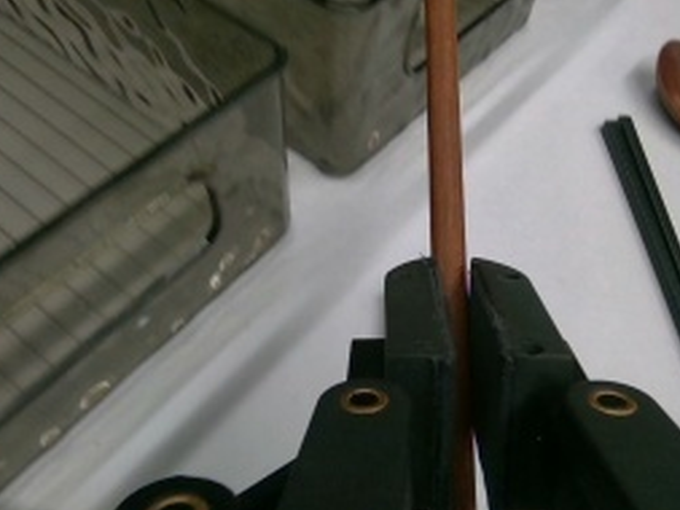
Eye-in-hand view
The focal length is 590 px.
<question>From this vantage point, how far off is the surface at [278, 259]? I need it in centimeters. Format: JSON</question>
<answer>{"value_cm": 21.4}</answer>
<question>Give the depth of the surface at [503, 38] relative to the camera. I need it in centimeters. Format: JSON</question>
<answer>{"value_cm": 27.8}</answer>
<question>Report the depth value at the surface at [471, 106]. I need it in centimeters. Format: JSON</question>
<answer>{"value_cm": 25.9}</answer>
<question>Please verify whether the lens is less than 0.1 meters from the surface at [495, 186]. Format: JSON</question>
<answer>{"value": false}</answer>
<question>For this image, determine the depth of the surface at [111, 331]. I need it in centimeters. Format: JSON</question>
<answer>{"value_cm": 16.4}</answer>
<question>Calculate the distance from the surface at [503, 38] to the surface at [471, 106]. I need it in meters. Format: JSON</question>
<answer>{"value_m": 0.046}</answer>
